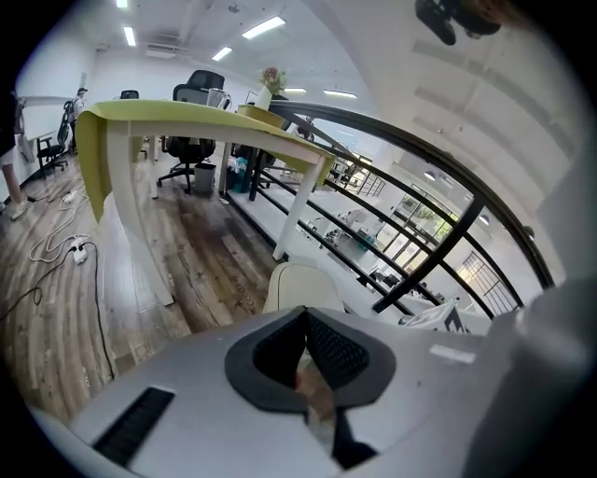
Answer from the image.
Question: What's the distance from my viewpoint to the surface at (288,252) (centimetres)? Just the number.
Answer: 97

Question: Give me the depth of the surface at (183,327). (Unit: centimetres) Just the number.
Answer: 45

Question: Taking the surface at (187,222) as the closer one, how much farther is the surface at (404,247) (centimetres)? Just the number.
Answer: 504

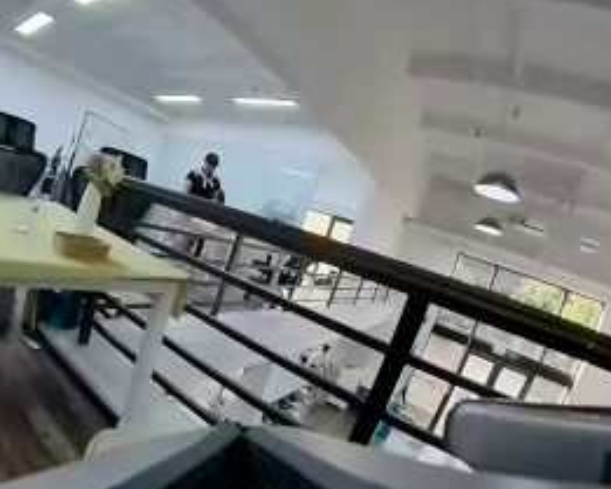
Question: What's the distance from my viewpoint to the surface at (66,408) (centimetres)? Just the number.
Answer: 117

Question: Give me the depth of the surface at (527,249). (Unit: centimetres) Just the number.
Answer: 621

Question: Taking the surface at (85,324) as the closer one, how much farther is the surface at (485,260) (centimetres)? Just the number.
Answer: 530

